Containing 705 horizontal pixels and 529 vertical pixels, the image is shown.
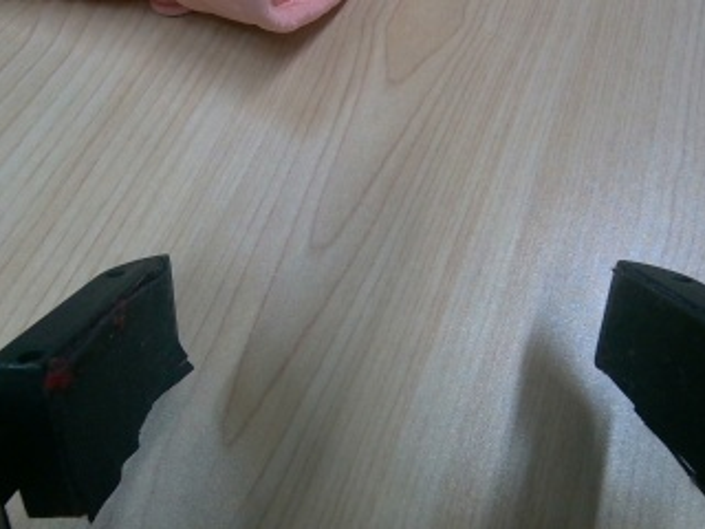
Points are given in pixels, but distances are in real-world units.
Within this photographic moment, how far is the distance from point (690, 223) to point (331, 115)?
0.099 m

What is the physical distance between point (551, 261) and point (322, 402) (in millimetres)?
65

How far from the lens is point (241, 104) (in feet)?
0.474

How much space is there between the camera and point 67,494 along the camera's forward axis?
0.063m

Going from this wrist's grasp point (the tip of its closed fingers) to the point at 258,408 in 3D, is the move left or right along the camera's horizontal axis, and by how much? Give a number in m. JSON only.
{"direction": "left", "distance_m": 0.029}

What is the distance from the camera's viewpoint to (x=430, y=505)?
0.321 feet

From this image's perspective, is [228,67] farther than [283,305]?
Yes

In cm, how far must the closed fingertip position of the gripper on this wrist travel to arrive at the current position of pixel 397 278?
0.7

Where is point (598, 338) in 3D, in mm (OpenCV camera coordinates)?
(56, 17, 110)

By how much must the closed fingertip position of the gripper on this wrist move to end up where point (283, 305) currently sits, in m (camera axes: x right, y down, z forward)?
(-0.025, 0.002, 0.004)

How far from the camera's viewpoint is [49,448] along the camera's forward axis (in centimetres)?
6.0

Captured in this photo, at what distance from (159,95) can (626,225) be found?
0.139m

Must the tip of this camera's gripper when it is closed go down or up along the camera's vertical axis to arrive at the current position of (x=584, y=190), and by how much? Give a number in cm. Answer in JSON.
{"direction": "up", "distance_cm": 2.7}

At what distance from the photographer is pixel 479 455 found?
10.1 cm

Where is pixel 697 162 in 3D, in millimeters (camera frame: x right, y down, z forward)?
(91, -27, 127)

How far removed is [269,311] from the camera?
11.7cm

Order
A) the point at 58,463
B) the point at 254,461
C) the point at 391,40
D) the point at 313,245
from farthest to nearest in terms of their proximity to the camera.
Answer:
1. the point at 391,40
2. the point at 313,245
3. the point at 254,461
4. the point at 58,463

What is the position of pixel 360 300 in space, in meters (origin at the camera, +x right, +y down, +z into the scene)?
(0.002, 0.009, 0.117)

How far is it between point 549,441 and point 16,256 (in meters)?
0.142

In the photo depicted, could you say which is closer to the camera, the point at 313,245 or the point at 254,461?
the point at 254,461

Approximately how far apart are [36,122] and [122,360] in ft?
0.373

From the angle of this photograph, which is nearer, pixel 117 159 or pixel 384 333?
pixel 384 333

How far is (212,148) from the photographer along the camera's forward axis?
0.138 m

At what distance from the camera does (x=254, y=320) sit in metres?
0.116

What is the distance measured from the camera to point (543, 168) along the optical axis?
129 mm

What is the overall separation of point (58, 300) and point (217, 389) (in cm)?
5.0

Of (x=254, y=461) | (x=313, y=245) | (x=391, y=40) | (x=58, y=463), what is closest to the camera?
(x=58, y=463)
